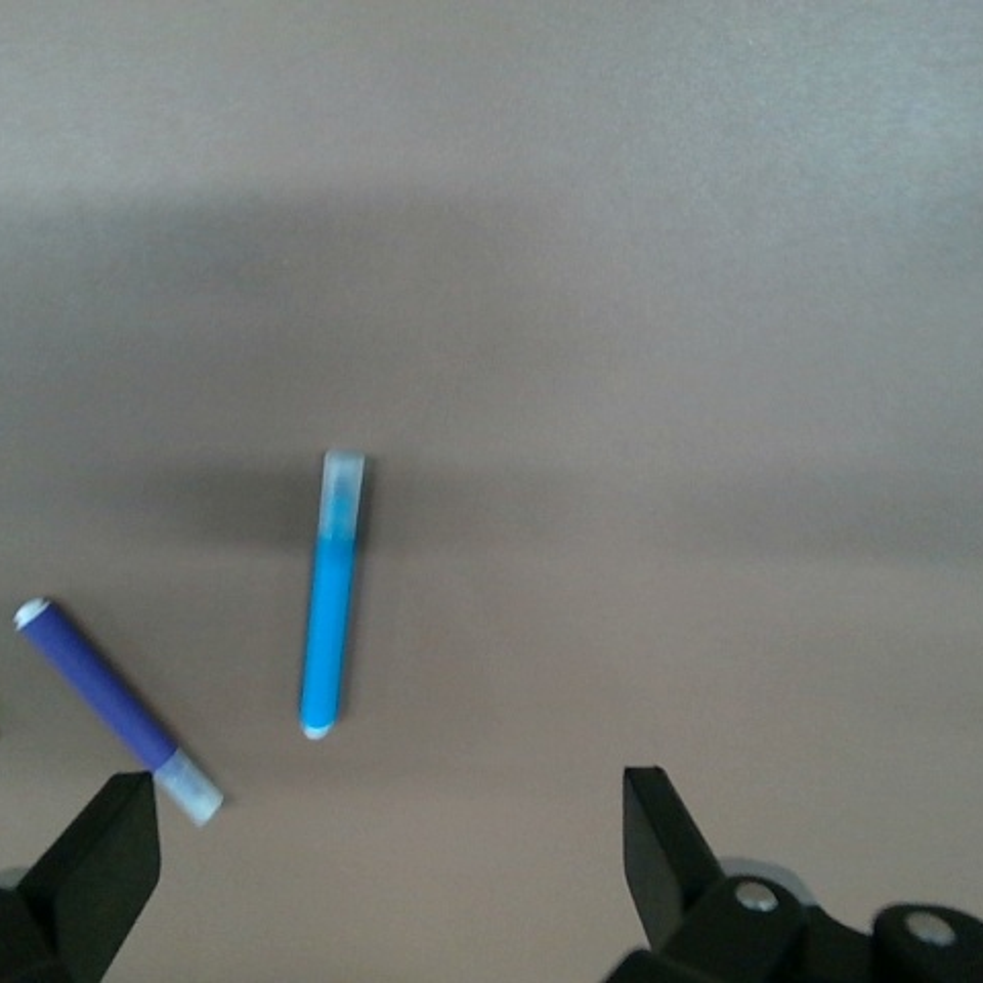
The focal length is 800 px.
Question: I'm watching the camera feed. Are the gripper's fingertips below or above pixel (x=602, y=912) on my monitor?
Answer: above

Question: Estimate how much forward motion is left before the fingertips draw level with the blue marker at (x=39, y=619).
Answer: 0.188 m

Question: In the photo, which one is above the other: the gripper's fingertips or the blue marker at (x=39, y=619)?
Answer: the blue marker at (x=39, y=619)

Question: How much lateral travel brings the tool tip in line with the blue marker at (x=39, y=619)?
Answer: left by 0.167 m

